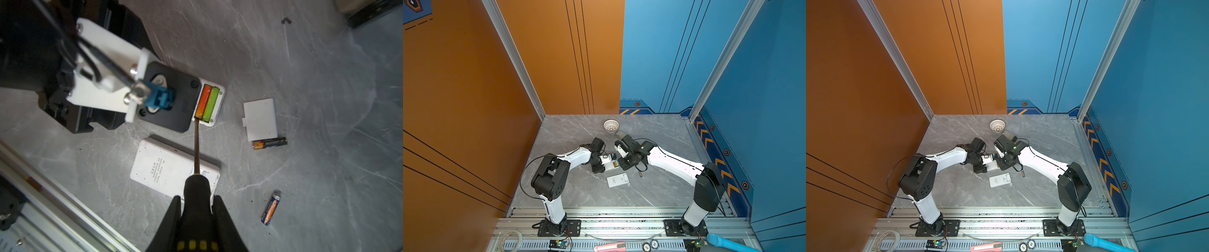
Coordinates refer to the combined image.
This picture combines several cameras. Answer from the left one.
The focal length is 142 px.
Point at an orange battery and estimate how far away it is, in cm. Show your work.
Location: (203, 100)
Opposite edges: (198, 117), (208, 85)
Span in pixels = √((208 - 198)² + (117 - 85)²) = 34 px
Physical span ≈ 4.3 cm
Depth = focal length × physical span / span in pixels = 142 × 4.3 / 34 = 18.0 cm
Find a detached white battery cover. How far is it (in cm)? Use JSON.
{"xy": [260, 119], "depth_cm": 19.1}
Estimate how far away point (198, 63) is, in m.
0.20
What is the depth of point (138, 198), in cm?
22.4
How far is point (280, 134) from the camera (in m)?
0.19
